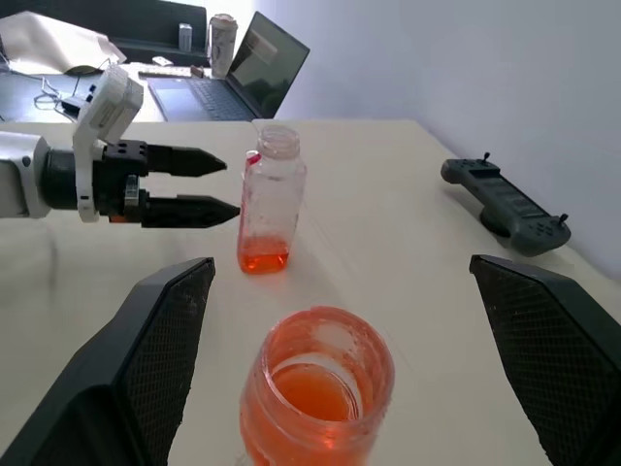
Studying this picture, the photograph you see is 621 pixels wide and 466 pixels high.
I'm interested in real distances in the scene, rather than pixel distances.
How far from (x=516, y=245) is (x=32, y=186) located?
527mm

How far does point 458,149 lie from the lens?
75.8 cm

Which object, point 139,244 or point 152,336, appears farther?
point 139,244

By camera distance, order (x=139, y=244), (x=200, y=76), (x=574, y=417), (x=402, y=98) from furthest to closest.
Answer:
1. (x=200, y=76)
2. (x=402, y=98)
3. (x=139, y=244)
4. (x=574, y=417)

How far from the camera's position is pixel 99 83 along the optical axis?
257 millimetres

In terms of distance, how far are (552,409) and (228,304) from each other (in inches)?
13.19

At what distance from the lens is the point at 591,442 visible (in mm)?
62

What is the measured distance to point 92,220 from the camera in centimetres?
29.7

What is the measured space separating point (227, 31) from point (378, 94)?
1.824 feet

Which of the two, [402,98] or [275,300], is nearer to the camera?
[275,300]

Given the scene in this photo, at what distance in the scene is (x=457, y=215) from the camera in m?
0.593

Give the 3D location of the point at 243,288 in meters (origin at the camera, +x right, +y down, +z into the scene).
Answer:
(-0.066, 0.058, 0.399)

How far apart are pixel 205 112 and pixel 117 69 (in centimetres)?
83.4

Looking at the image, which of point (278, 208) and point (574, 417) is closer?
point (574, 417)

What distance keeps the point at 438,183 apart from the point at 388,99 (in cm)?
35.7

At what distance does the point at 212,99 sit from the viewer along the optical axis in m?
1.115

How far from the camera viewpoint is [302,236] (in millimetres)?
482

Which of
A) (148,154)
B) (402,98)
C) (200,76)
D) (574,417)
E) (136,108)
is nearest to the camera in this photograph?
(574,417)

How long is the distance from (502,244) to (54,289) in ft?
1.833

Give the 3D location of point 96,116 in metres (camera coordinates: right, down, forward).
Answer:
(-0.138, -0.077, 0.250)

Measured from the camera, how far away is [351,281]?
0.439 meters

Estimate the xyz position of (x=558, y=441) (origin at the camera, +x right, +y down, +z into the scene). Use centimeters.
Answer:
(4.5, 3.7, 6.8)

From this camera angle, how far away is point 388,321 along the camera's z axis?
0.404m
